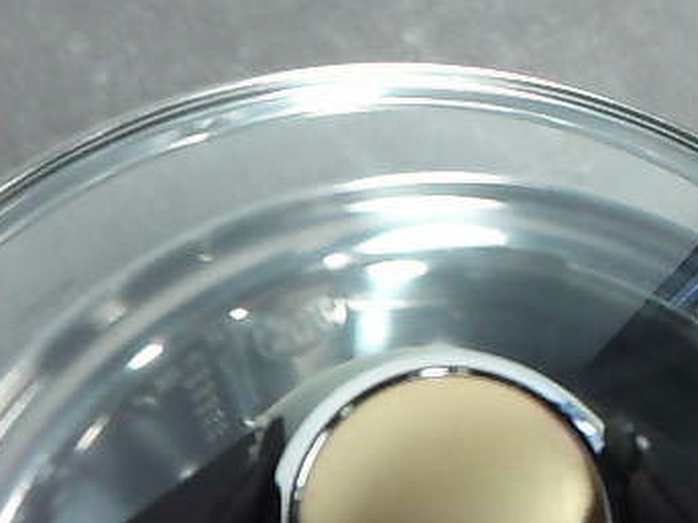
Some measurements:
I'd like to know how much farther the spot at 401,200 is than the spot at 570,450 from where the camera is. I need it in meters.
0.074
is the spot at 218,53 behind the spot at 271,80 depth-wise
yes
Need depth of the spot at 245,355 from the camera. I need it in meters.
0.173
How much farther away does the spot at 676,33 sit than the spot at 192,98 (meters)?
0.289
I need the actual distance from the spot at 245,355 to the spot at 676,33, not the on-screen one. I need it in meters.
0.385
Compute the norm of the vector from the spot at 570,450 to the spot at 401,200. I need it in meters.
0.083
